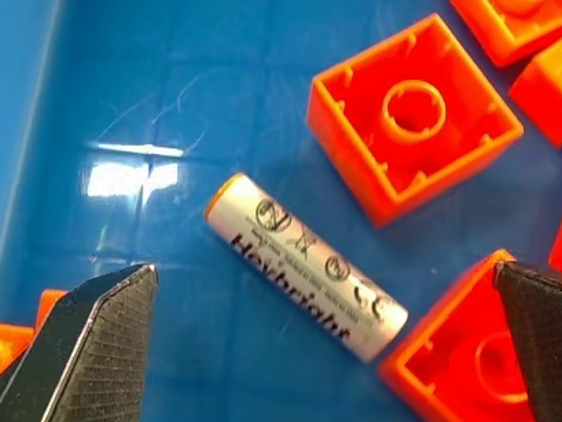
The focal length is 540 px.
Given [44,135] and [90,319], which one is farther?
[44,135]

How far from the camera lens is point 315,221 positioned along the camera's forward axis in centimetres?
14.0

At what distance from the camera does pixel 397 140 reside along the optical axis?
0.126m

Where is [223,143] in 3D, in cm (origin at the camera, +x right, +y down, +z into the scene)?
(-1.6, -1.8, 14.7)

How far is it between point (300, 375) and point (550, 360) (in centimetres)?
5.9

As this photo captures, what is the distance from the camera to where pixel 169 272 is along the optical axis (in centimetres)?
13.5

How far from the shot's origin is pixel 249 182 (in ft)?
0.423

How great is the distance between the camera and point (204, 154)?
14.6 centimetres

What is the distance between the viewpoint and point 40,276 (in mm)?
133

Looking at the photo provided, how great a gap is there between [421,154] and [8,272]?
0.105 m

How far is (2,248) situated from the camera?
0.432 ft

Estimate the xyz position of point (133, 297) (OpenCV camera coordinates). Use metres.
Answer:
(-0.024, 0.014, 0.088)

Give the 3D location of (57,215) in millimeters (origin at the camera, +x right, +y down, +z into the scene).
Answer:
(-59, 1, 139)

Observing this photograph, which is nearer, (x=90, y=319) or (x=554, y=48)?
(x=90, y=319)

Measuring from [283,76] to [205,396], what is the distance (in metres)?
0.088

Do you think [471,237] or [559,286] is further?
[471,237]

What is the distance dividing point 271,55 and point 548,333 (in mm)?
104

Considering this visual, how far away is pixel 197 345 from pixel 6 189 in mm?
63

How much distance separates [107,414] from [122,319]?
0.049ft

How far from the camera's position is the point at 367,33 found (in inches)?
6.16

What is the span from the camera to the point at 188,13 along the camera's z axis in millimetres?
158
